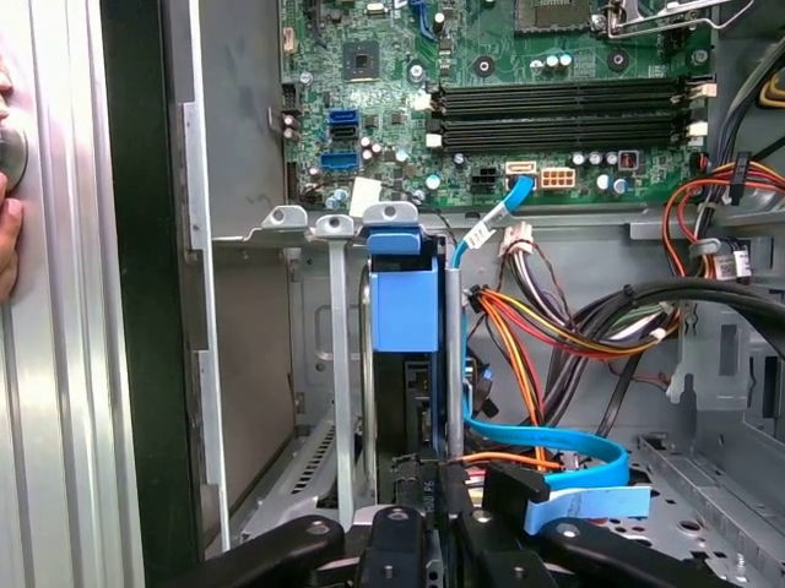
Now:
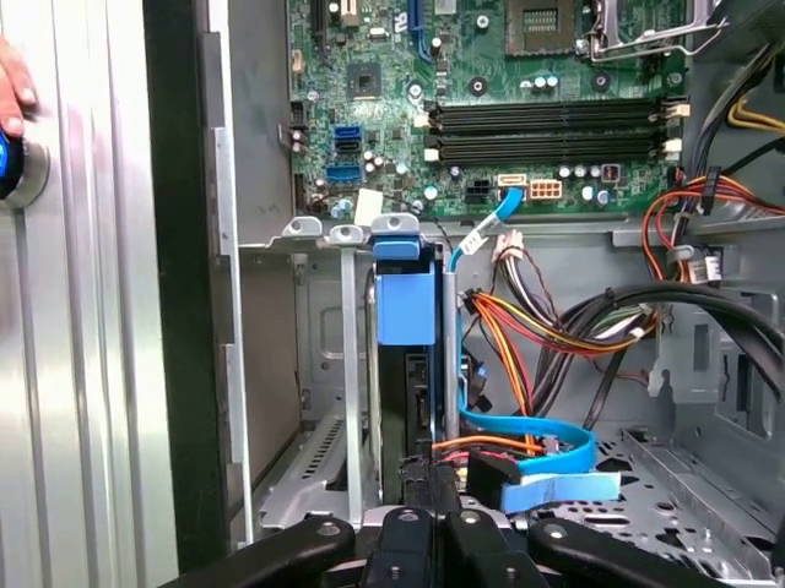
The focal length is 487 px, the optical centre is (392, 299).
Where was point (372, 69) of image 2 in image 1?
[369, 48]
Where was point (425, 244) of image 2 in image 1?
[425, 237]
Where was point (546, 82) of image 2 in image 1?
[558, 61]
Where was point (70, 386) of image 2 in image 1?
[52, 389]
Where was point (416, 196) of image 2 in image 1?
[417, 186]
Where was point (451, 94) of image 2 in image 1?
[456, 75]
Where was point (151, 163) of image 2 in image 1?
[111, 143]
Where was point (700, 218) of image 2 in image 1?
[727, 209]
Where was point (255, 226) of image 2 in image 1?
[241, 217]
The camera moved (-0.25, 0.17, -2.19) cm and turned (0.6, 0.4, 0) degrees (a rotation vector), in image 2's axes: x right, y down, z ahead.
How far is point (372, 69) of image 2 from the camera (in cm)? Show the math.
In image 1: (369, 48)
Lens distortion: small
Corrected for the turn = (369, 48) rotated by (-0.6, -0.4, 0) degrees = (366, 54)
Disparity in y = 54 - 69 = -15 px
Pixels from centre = 54 - 299 = -245 px
Depth = (focal length * move down - pixels from centre * move ahead) / disparity = (487 * 0.17 - (-245) * (-2.19)) / (-15) = (82.79 - 536.55) / (-15) = -453.76 / (-15) = 30.3 cm
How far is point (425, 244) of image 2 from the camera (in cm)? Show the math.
In image 1: (425, 237)
Lens distortion: small
Corrected for the turn = (425, 237) rotated by (-0.6, -0.4, 0) degrees = (422, 242)
Disparity in x = 422 - 425 = -3 px, too small to triangulate
Estimated depth ~ 18.0 cm
